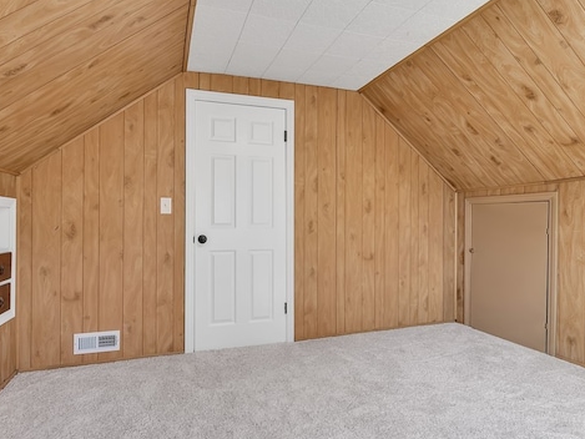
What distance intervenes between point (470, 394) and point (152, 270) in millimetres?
2170

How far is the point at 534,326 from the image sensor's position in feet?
9.85

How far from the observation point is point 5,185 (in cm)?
229

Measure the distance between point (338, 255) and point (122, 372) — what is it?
72.3 inches

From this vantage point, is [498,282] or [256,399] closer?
[256,399]

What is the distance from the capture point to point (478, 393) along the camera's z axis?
2.18 meters

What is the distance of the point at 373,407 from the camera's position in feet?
6.57

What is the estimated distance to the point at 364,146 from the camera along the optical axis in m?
3.41

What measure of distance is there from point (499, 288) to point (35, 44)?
3538 millimetres

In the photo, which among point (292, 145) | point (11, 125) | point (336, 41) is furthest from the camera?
point (292, 145)

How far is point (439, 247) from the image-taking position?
3698mm

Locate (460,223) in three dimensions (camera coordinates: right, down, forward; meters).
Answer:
(1.61, 0.04, 3.73)

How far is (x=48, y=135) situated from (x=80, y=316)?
120 cm

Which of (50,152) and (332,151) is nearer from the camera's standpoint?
(50,152)

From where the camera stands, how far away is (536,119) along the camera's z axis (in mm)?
2476

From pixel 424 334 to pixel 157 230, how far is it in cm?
233

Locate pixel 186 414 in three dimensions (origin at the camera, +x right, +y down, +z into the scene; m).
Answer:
(-0.53, 0.98, 1.92)

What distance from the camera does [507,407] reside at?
2.01 m

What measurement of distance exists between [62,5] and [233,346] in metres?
2.38

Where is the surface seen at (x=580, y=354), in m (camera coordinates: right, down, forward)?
(1.96, 0.92, 2.67)

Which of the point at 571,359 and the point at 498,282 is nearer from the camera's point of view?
the point at 571,359

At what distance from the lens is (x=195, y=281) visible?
112 inches

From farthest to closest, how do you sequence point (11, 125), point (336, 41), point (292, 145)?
point (292, 145), point (336, 41), point (11, 125)
